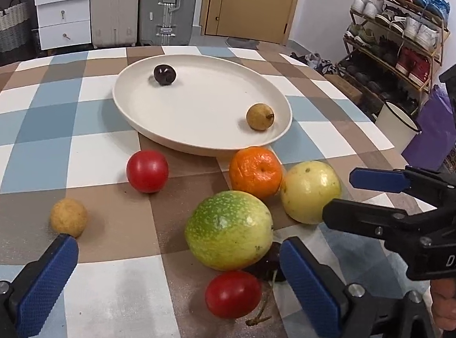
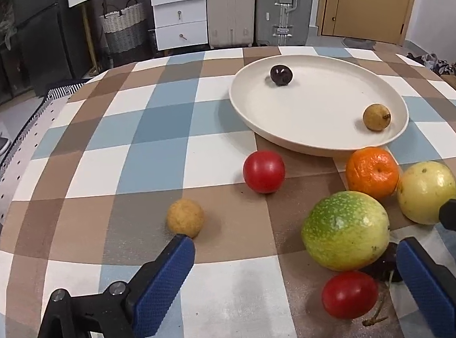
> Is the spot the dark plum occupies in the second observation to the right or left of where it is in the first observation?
right
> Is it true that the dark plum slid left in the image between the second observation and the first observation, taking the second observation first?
yes
